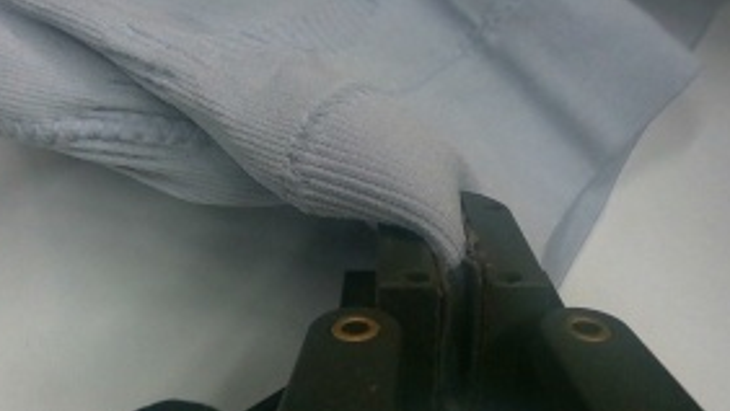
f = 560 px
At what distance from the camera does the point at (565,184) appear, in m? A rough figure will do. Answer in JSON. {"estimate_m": 0.17}
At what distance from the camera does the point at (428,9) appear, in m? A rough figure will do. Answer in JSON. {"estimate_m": 0.19}
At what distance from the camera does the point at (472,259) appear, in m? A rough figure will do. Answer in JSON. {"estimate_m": 0.09}
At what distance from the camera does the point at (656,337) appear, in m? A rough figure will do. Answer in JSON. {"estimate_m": 0.15}
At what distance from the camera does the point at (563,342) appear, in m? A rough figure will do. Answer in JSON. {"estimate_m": 0.07}
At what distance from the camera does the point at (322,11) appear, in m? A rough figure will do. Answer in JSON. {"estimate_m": 0.19}
